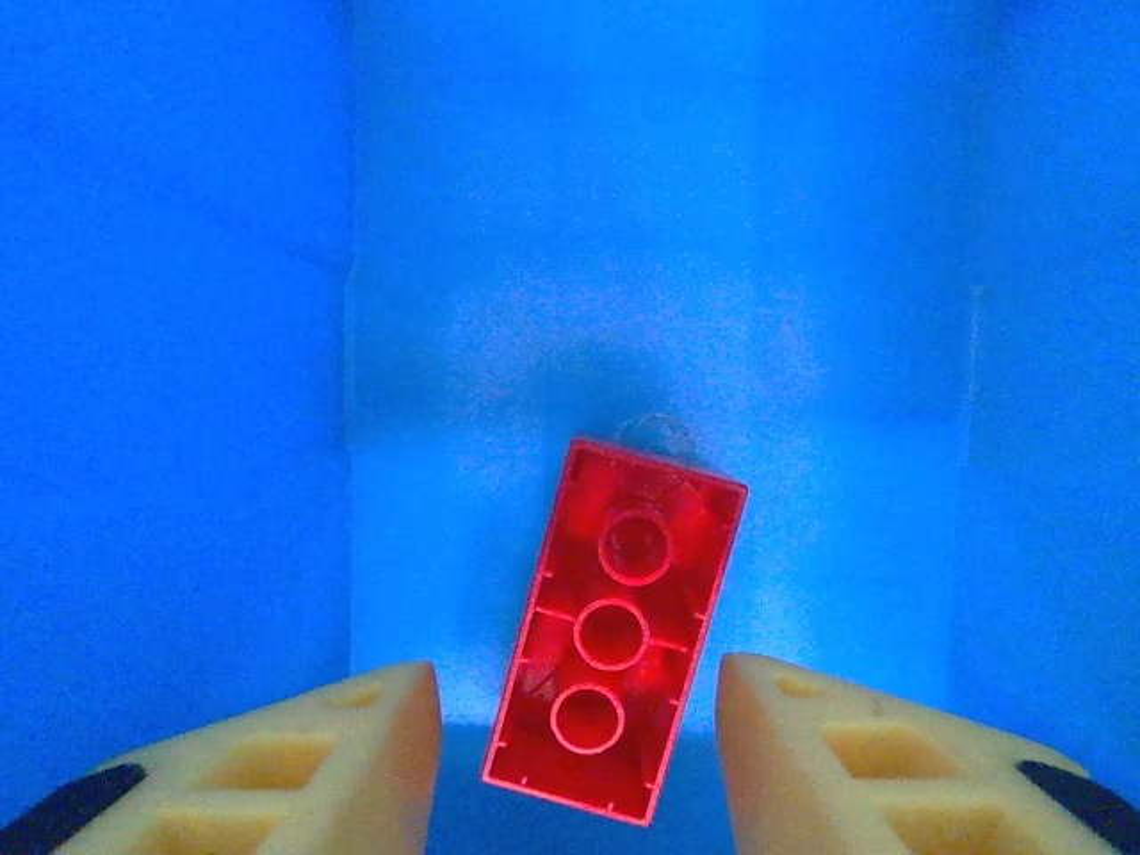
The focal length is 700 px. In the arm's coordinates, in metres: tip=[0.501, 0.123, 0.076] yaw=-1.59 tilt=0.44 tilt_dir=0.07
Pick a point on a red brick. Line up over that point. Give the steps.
Red brick: at (622, 627)
Spot straight below the gripper: (586, 630)
Error right in the image ≈ 0.007 m
Error up in the image ≈ 0.000 m
Image right, in the arm's axes = (cos(yaw), sin(yaw)) = (cos(-1.59), sin(-1.59)) = (-0.019, -1.000)
Image up, in the arm's axes = (-sin(yaw), cos(yaw)) = (1.000, -0.019)
Move = error right * image right + error up * image up = 0.007 * (-0.019, -1.000) + 0.000 * (1.000, -0.019) = (0.000, -0.007) m
Goal = tip + move = (0.501, 0.123) + (0.000, -0.007) = (0.501, 0.116) m
Distance to move = sqrt(0.000^2 + (-0.007)^2) = 0.007 m
Lined up already (within 0.02 m)? 0.007 < 0.02, so yes
